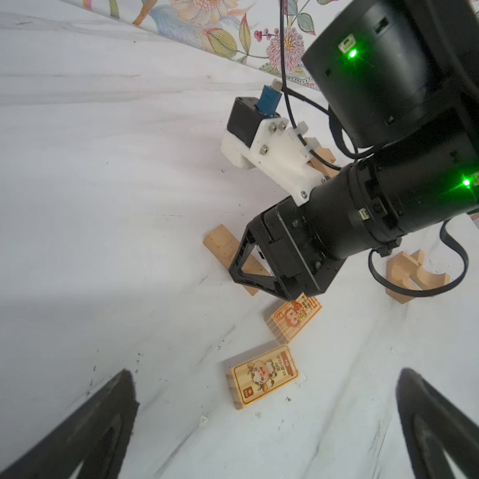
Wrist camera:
Prompt: Along the gripper's axis, how far is the block @ x=259, y=376 ahead of the jaws? In inches, please. No need to be exact. Reply in plain English.
Response: To be level with the block @ x=259, y=376, the gripper must still advance 4 inches.

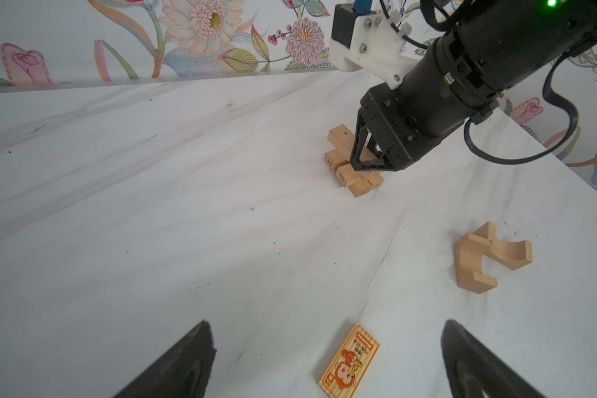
Prompt: Along the gripper's axis, how far is the monkey-printed block @ x=342, y=377 ahead of the jaws? In inches, please. No need to be exact. Reply in plain English.
Response: To be level with the monkey-printed block @ x=342, y=377, the gripper must still advance 2 inches.

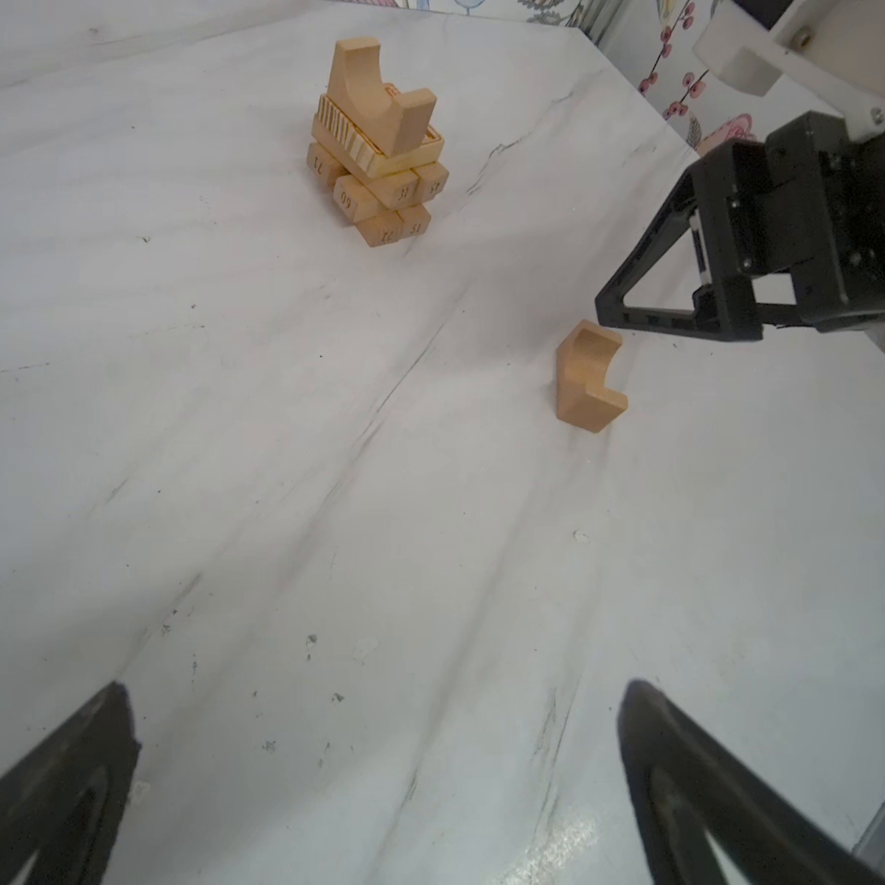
Prompt: Along the gripper's axis, how far is the curved tan wood block @ x=589, y=403 ahead of the jaws? In inches, please. No need to be exact. Reply in plain English.
Response: To be level with the curved tan wood block @ x=589, y=403, the gripper must still advance 8 inches.

